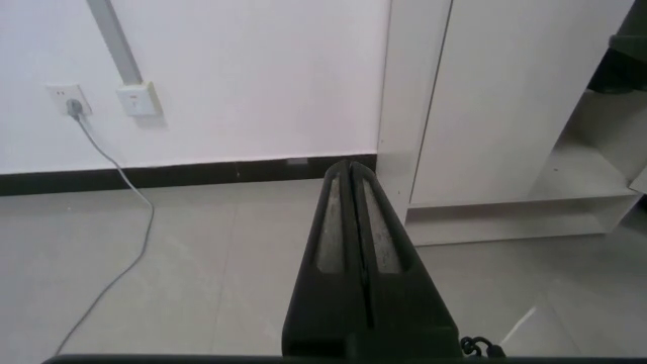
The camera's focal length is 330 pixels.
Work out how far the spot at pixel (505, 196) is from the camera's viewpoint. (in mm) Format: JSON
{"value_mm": 606}

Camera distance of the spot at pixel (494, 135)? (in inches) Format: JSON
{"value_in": 20.2}

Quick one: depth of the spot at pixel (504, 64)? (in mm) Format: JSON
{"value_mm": 437}

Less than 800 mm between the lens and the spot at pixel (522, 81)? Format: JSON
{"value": true}

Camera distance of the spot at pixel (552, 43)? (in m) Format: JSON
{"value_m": 0.425}

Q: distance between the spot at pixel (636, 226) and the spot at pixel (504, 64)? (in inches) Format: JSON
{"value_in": 23.9}

